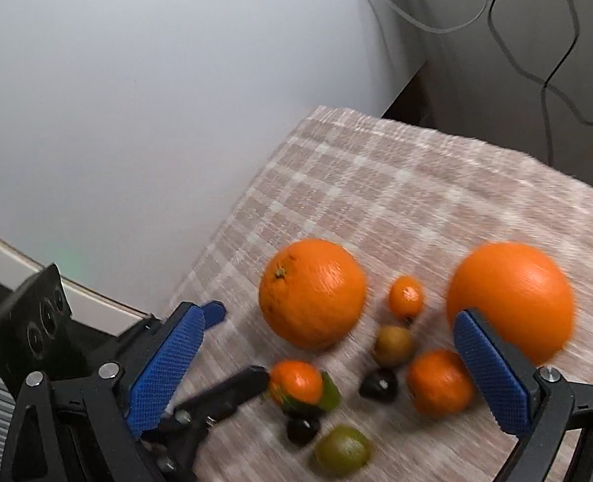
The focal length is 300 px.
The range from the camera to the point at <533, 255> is 121 millimeters.
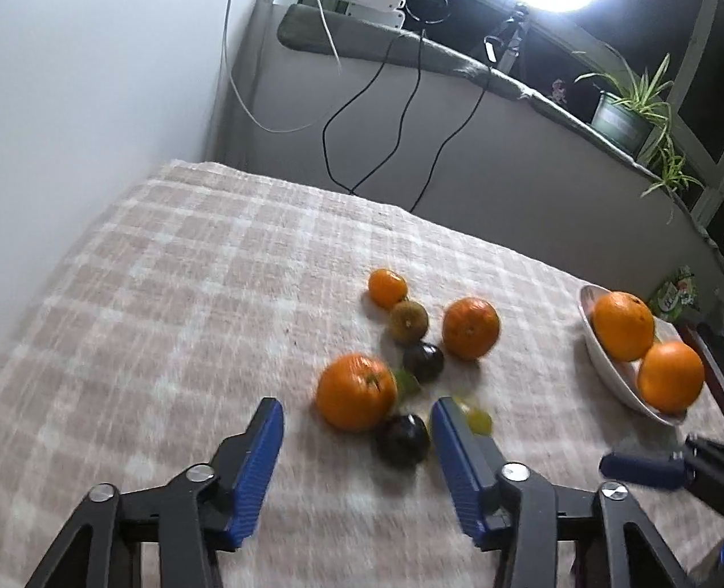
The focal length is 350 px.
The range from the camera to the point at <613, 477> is 135 millimeters.
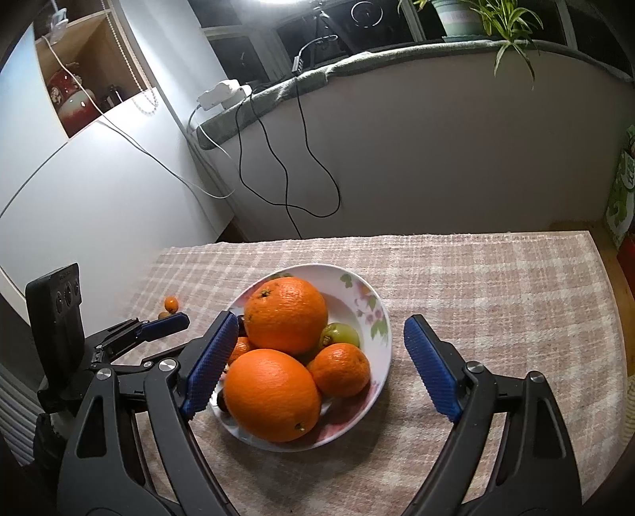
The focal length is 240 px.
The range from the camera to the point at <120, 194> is 438 millimeters.
